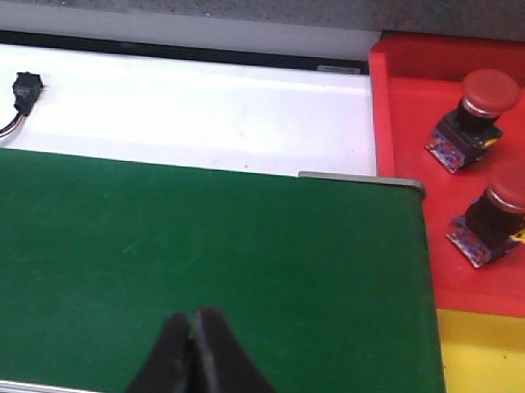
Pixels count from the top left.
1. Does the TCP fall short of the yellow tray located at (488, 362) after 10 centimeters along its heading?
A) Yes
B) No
A) Yes
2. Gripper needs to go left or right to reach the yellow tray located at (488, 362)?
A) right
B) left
A) right
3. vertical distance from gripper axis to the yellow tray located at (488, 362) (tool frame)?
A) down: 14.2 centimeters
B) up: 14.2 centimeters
A) down: 14.2 centimeters
